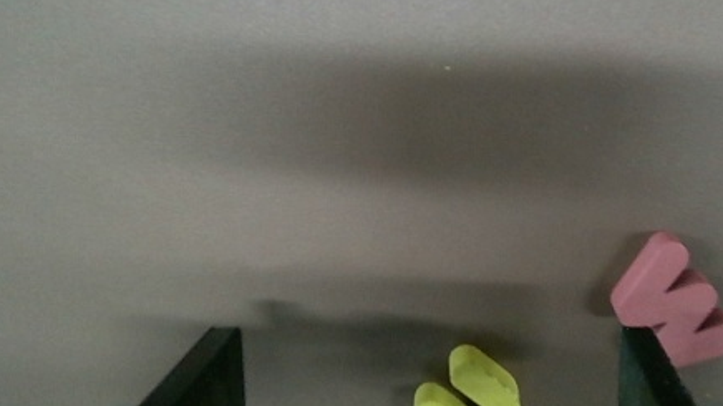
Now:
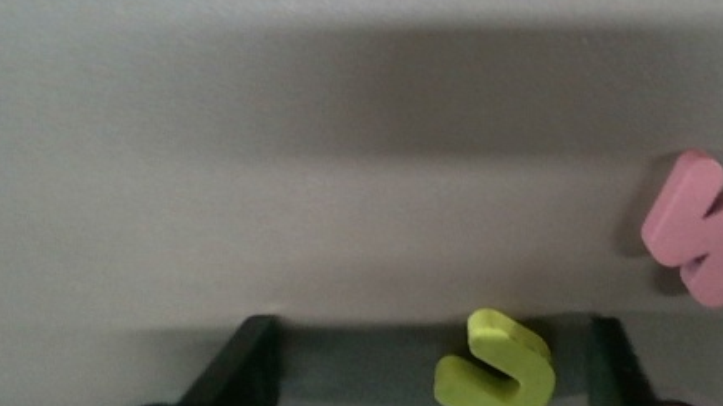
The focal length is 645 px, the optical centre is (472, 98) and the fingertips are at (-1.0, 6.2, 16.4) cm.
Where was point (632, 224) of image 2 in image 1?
[603, 290]
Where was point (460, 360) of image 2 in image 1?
[440, 388]
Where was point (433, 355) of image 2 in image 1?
[415, 380]
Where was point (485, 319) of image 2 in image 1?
[465, 353]
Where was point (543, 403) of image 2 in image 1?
out of view
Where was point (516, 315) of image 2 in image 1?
[493, 354]
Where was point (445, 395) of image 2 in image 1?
out of view
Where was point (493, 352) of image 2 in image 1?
[469, 384]
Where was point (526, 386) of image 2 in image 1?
out of view
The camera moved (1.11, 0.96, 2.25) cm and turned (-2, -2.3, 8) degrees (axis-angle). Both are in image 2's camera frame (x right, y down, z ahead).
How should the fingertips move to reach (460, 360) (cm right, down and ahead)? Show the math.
Match in image 1: (440, 388)
Lens distortion: small
Without the rotation = (440, 388) rotated by (2, 2.3, -8) degrees = (505, 361)
Parallax in x = 505 - 460 = 45 px
Pixels from centre = 505 - 472 = 33 px
Depth = (focal length · move right - pixels from centre · move ahead) / parallax = (645 · 1.11 - 33 · 2.25) / 45 = (715.95 - 74.25) / 45 = 641.7 / 45 = 14.3 cm
Right of the camera = (x - centre x) · depth / focal length = (460 - 472) · 14.3 / 645 = -0.3 cm
Down from the camera = (y - centre y) · depth / focal length = (360 - 98) · 14.3 / 645 = 5.8 cm
From the fingertips = (right, down, depth) - fingertips = (-0.3, 5.8, 14.3) - (-1.0, 6.2, 16.4) = (0.7, -0.4, -2.1) cm
Between the fingers? yes
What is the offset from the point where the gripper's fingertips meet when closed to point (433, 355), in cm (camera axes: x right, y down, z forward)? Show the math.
Match in image 1: (415, 380)
Lens distortion: small
Without the rotation = (415, 380) rotated by (2, 2.3, -8) degrees = (479, 357)
Parallax in x = 479 - 433 = 46 px
Pixels from centre = 479 - 472 = 7 px
Depth = (focal length · move right - pixels from centre · move ahead) / parallax = (645 · 1.11 - 7 · 2.25) / 46 = (715.95 - 15.75) / 46 = 700.2 / 46 = 15.2 cm
Right of the camera = (x - centre x) · depth / focal length = (433 - 472) · 15.2 / 645 = -0.9 cm
Down from the camera = (y - centre y) · depth / focal length = (355 - 98) · 15.2 / 645 = 6.1 cm
From the fingertips = (right, down, depth) - fingertips = (-0.9, 6.1, 15.2) - (-1.0, 6.2, 16.4) = (0.1, -0.1, -1.2) cm
Between the fingers? yes
